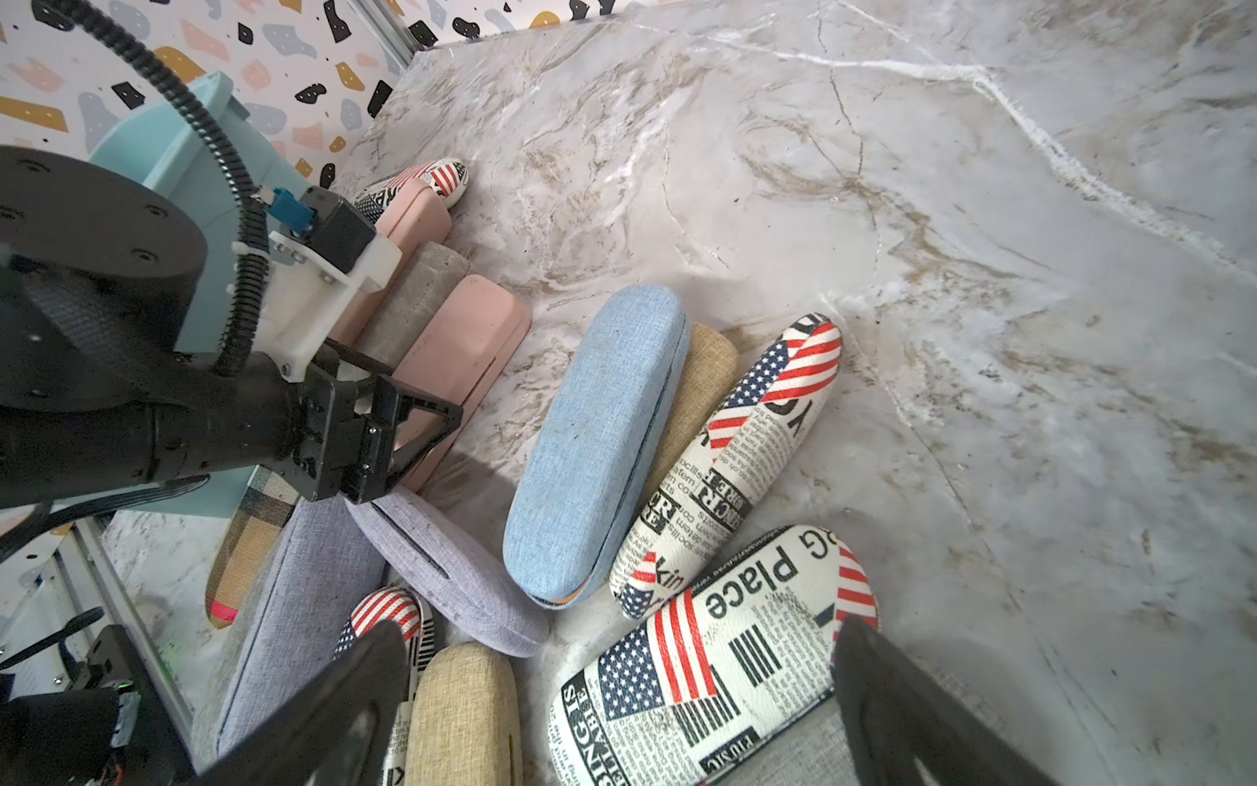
<question>How far away does the light blue case seen at column 569, row 519 sit from the point where this was shot, in m? Digits only.</question>
<answer>0.198</answer>
<question>How far away does the flag-printed newsprint case seen at column 717, row 669 sit from the point where this was shot, in m? Digits only.</question>
<answer>0.185</answer>
<question>open gripper how much for the light blue case seen at column 569, row 519, in m? Digits only.</question>
<answer>0.058</answer>
<question>What does the light blue case seen at column 569, row 519 measure lengthwise, in m? Digits only.</question>
<answer>0.156</answer>
